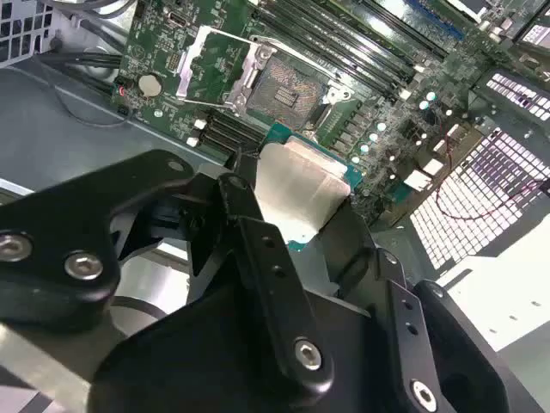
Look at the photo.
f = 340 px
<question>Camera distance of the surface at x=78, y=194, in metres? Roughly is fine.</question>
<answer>approx. 0.07 metres</answer>
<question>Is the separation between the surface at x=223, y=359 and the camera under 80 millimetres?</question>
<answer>yes</answer>
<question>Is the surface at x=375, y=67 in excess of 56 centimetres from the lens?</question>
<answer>no</answer>
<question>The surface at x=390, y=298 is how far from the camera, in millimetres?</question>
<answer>approx. 91 millimetres</answer>
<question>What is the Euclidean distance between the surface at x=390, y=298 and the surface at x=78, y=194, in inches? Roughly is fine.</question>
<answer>approx. 3 inches</answer>
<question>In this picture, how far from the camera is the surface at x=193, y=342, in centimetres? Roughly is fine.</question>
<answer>approx. 6 centimetres</answer>
